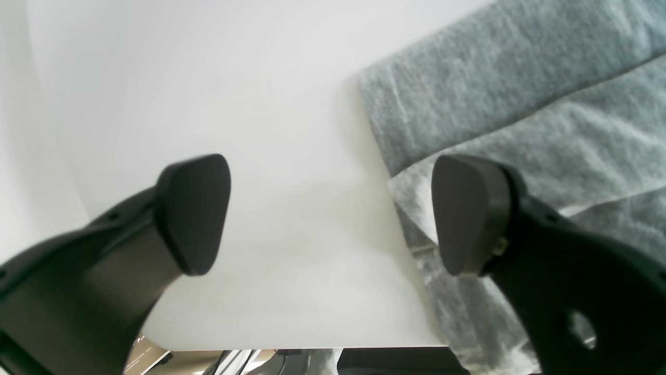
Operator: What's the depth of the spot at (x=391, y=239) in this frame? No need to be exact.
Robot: Looks like 19 cm.
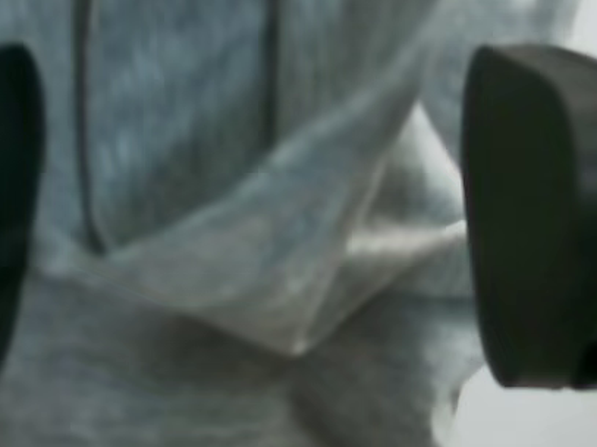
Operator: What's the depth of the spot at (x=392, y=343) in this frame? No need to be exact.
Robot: Looks like 13 cm.
